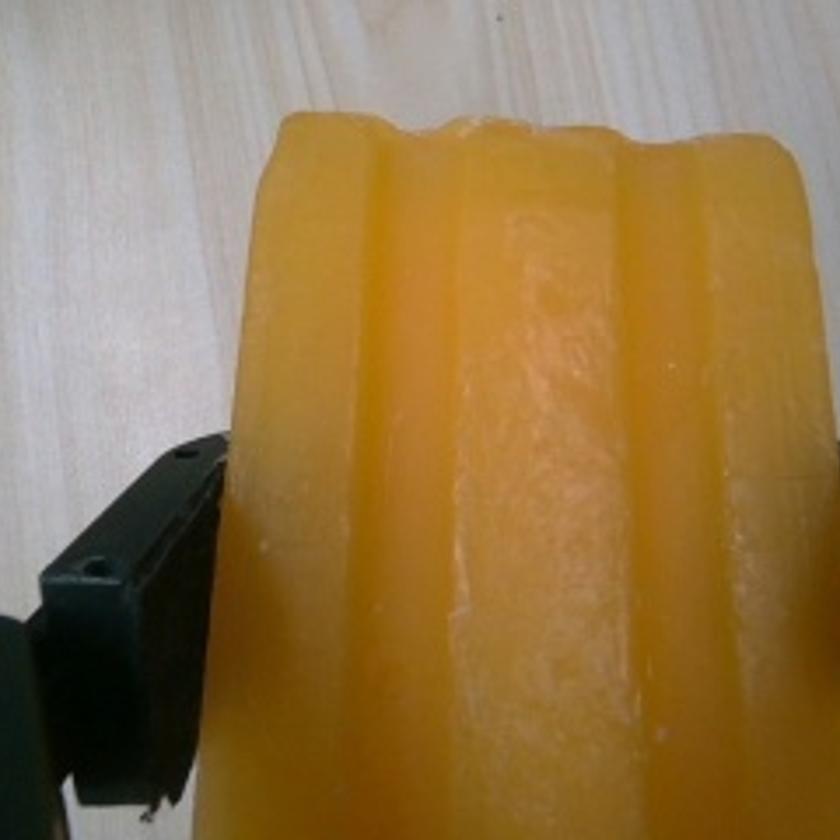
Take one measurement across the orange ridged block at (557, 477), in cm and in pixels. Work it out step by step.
True span ≈ 6.4 cm
Opposite edges: (229, 477), (838, 477)
Span in the image = 838 − 229 = 609 px
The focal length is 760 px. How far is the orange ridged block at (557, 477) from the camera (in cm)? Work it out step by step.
Distance = focal length × true span / span in the image = 760 × 6.4 / 609 = 8.0 cm
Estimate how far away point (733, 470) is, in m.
0.08
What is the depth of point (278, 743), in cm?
7.3
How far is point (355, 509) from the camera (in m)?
0.08
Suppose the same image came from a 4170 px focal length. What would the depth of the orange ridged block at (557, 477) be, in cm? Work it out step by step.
Distance = focal length × true span / span in the image = 4170 × 6.4 / 609 = 43.8 cm
